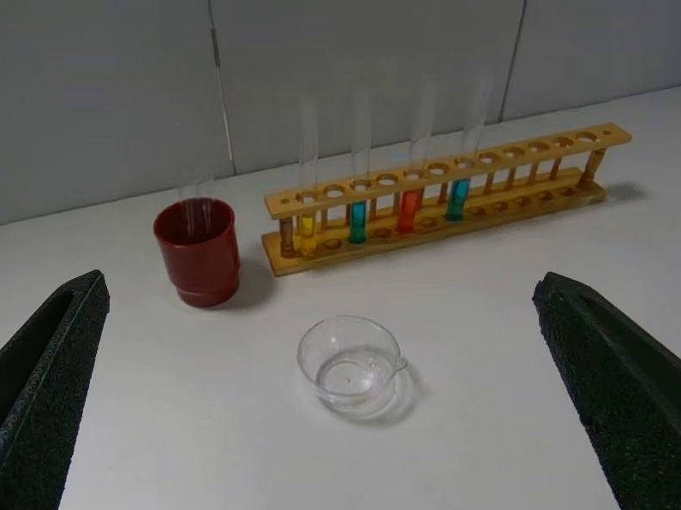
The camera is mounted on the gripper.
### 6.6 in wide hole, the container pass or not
Yep.

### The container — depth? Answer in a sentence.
The container sits 20 in from the camera.

